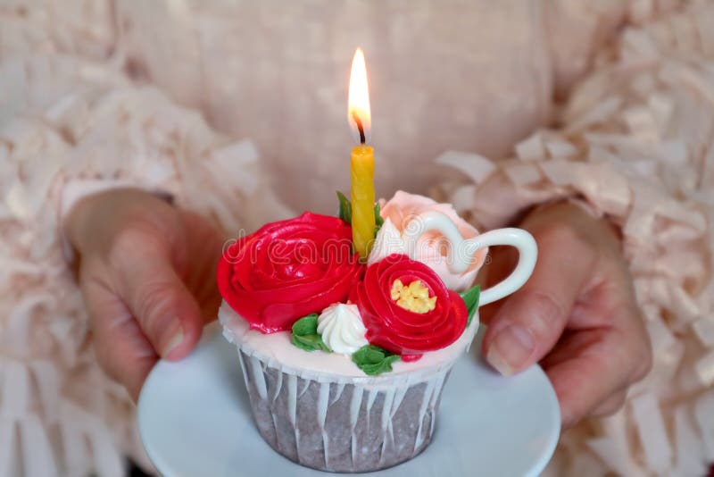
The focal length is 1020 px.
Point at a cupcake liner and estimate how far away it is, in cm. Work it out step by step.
Pixel: (343, 414)
Opposite edges: (252, 405), (434, 422)
Size in pixels = sqrt((434 - 252)**2 + (422 - 405)**2) = 183 px
True size ~ 5.3 cm
Depth = focal length * true size / size in pixels = 1020 * 5.3 / 183 = 29.5 cm
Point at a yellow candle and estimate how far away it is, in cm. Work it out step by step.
Pixel: (361, 157)
Opposite edges: (358, 48), (363, 257)
Size in pixels = sqrt((363 - 358)**2 + (257 - 48)**2) = 209 px
True size ~ 5.8 cm
Depth = focal length * true size / size in pixels = 1020 * 5.8 / 209 = 28.3 cm
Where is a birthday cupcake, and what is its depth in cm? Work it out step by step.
Pixel: (352, 329)
Opposite edges: (277, 449), (429, 200)
Size in pixels = sqrt((429 - 277)**2 + (449 - 200)**2) = 292 px
True size ~ 8.1 cm
Depth = focal length * true size / size in pixels = 1020 * 8.1 / 292 = 28.3 cm
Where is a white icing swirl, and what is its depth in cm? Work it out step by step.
Pixel: (342, 328)
Opposite edges: (329, 305), (355, 350)
Size in pixels = sqrt((355 - 329)**2 + (350 - 305)**2) = 52 px
True size ~ 1.4 cm
Depth = focal length * true size / size in pixels = 1020 * 1.4 / 52 = 27.5 cm
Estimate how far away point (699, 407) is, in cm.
37.0
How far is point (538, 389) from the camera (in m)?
0.308
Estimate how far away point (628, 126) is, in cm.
39.9
